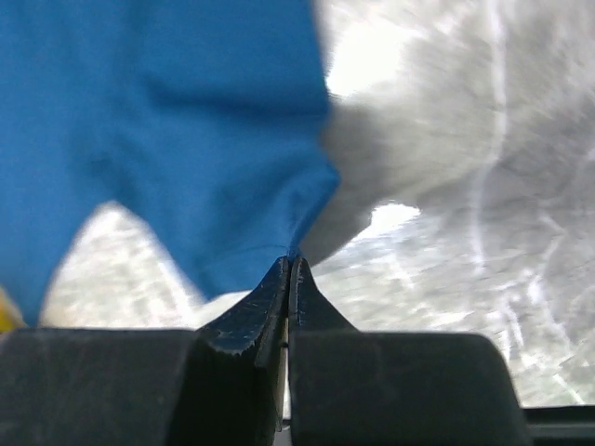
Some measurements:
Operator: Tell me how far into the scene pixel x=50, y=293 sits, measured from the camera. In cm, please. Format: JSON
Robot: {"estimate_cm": 41.8}
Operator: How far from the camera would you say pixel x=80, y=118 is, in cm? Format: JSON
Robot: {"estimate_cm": 25.5}
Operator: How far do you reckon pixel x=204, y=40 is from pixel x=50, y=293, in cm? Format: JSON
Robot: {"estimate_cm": 38.3}
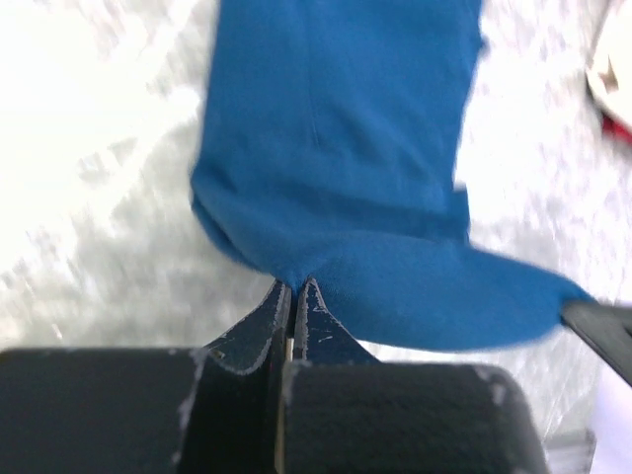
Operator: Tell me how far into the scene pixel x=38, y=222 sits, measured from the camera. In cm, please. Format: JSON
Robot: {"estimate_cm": 20.0}
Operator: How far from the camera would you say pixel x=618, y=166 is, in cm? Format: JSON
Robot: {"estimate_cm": 54.3}
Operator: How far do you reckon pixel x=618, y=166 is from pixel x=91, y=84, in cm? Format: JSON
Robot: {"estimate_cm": 64.8}
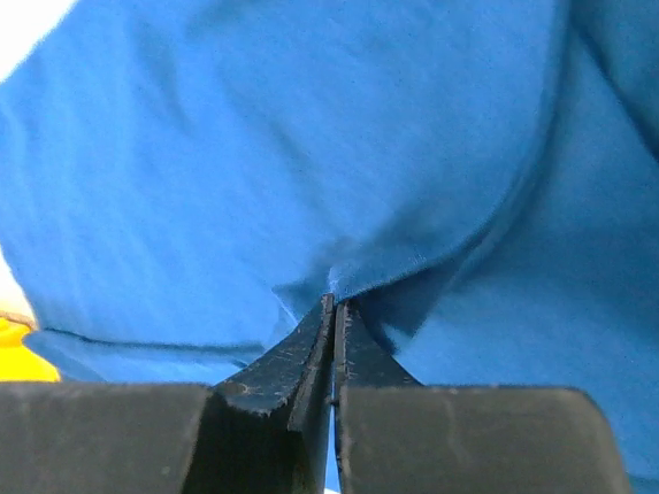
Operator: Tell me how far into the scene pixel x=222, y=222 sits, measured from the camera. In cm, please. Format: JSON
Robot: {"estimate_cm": 24.2}
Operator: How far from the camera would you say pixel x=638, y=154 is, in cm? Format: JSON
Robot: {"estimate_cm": 11.3}
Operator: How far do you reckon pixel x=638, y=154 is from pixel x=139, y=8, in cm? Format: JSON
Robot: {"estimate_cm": 22.5}
